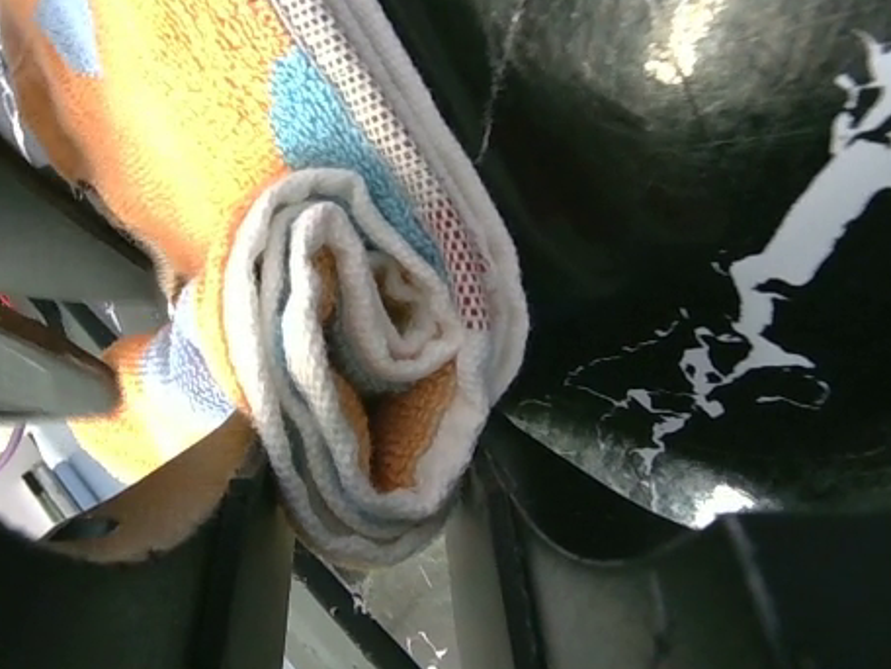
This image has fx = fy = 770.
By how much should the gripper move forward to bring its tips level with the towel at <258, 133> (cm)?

1.0 cm

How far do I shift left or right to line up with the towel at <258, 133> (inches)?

Left 0.6 in

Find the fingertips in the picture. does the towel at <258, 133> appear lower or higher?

Higher

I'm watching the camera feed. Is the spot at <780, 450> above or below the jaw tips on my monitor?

Below

